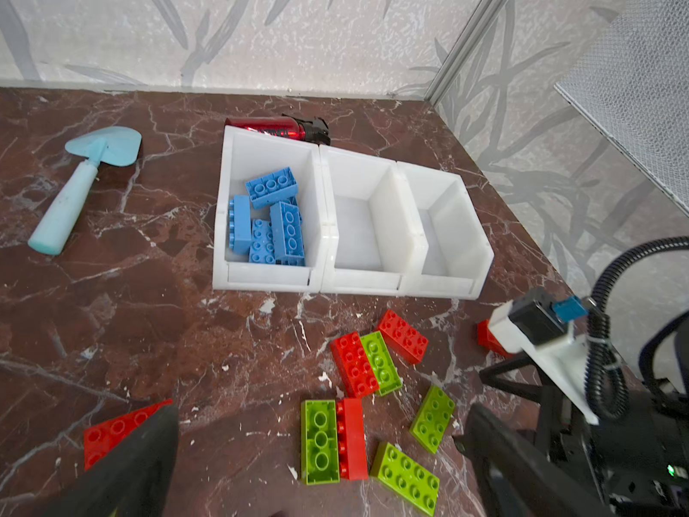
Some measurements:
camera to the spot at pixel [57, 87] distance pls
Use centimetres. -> 38.2
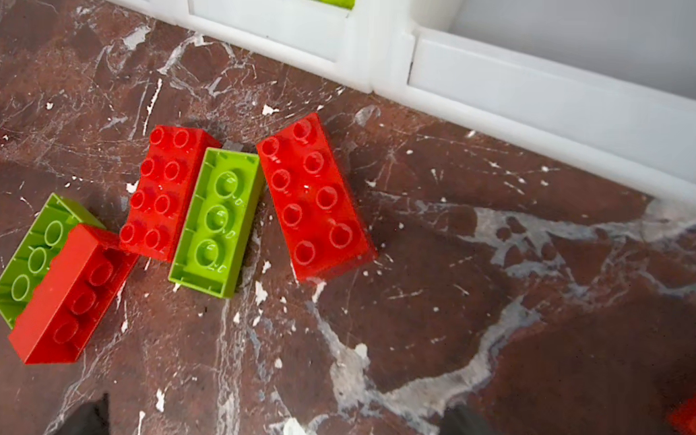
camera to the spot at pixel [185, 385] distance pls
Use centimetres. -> 20.9
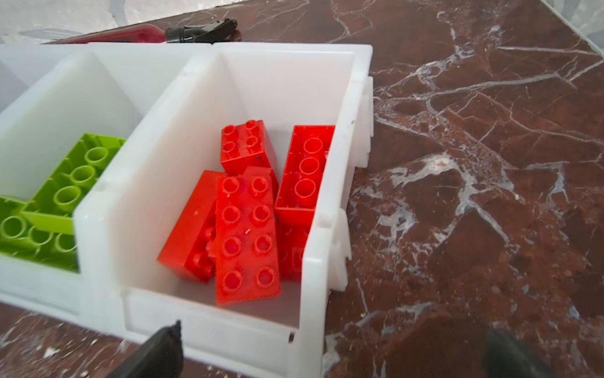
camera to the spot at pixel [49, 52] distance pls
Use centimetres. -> 27.9
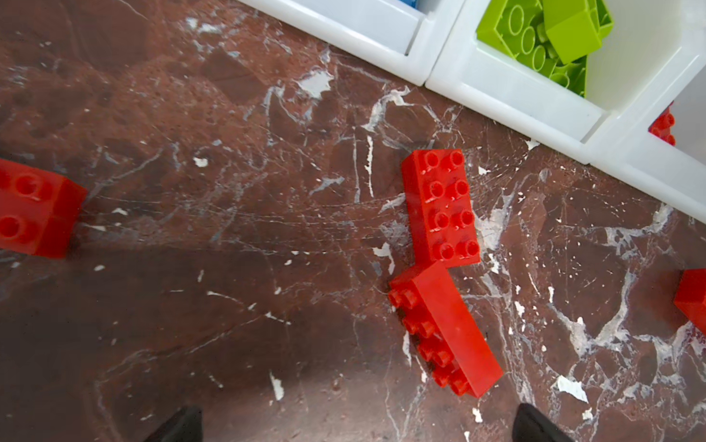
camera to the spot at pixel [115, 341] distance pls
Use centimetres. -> 14.3
